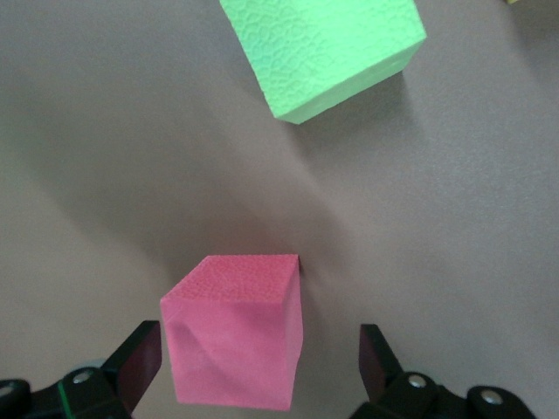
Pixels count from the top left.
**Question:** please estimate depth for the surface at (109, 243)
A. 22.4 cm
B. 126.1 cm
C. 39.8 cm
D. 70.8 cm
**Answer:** A.

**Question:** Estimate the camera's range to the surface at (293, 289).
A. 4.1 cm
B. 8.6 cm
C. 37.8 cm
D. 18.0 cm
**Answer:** D.

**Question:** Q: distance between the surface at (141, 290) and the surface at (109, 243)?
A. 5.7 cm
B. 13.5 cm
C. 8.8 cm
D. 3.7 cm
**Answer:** D.

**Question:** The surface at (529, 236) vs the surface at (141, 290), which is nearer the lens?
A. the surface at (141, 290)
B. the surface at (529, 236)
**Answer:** B.

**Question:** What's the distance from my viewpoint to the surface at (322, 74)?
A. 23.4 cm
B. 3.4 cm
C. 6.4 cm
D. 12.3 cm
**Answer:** D.

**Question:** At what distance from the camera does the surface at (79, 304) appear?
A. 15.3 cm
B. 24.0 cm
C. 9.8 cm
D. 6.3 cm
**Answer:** B.

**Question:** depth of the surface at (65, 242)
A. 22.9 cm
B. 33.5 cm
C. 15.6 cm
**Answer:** A.

